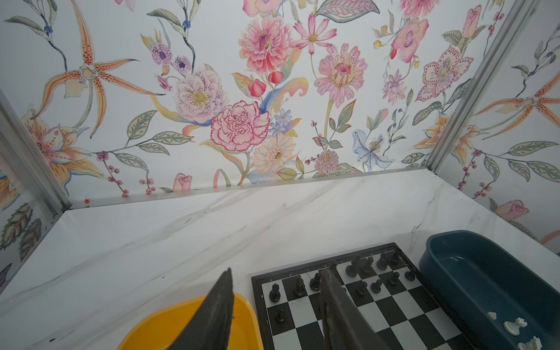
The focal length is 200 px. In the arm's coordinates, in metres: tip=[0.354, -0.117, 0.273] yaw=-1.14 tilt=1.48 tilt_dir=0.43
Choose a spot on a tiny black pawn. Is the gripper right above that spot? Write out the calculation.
Tiny black pawn: at (275, 293)
Going straight down, the gripper lands: below the picture
Offset right in the picture: about 0.019 m
Offset up in the picture: about 0.115 m
Picture right, in the arm's axes = (cos(yaw), sin(yaw)) = (cos(-1.14), sin(-1.14)) = (0.418, -0.909)
Picture up, in the arm's axes = (-sin(yaw), cos(yaw)) = (0.909, 0.418)
Move = offset right * picture right + offset up * picture up = 0.019 * (0.418, -0.909) + 0.115 * (0.909, 0.418) = (0.112, 0.031) m
Goal = tip + move = (0.354, -0.117) + (0.112, 0.031) = (0.466, -0.086) m
Distance to move = sqrt(0.112^2 + 0.031^2) = 0.116 m
Lined up (within 0.02 m)? 0.116 >= 0.02, so no
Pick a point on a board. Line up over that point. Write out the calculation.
Board: at (403, 314)
Going straight down, the gripper lands: below the picture
Offset right in the picture: about 0.228 m
Offset up in the picture: about 0.099 m
Picture right, in the arm's axes = (cos(yaw), sin(yaw)) = (cos(-1.14), sin(-1.14)) = (0.418, -0.909)
Picture up, in the arm's axes = (-sin(yaw), cos(yaw)) = (0.909, 0.418)
Move = offset right * picture right + offset up * picture up = 0.228 * (0.418, -0.909) + 0.099 * (0.909, 0.418) = (0.185, -0.166) m
Goal = tip + move = (0.354, -0.117) + (0.185, -0.166) = (0.539, -0.283) m
Distance to move = sqrt(0.185^2 + (-0.166)^2) = 0.249 m
Lined up before moving (within 0.02 m)? 0.249 >= 0.02, so no
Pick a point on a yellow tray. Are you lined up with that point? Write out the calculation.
Yellow tray: at (154, 333)
Going straight down, the gripper lands: below the picture
Offset right in the picture: about -0.139 m
Offset up in the picture: about 0.059 m
Picture right, in the arm's axes = (cos(yaw), sin(yaw)) = (cos(-1.14), sin(-1.14)) = (0.418, -0.909)
Picture up, in the arm's axes = (-sin(yaw), cos(yaw)) = (0.909, 0.418)
Move = offset right * picture right + offset up * picture up = -0.139 * (0.418, -0.909) + 0.059 * (0.909, 0.418) = (-0.004, 0.151) m
Goal = tip + move = (0.354, -0.117) + (-0.004, 0.151) = (0.350, 0.034) m
Distance to move = sqrt((-0.004)^2 + 0.151^2) = 0.151 m
Lined up (within 0.02 m)? 0.151 >= 0.02, so no
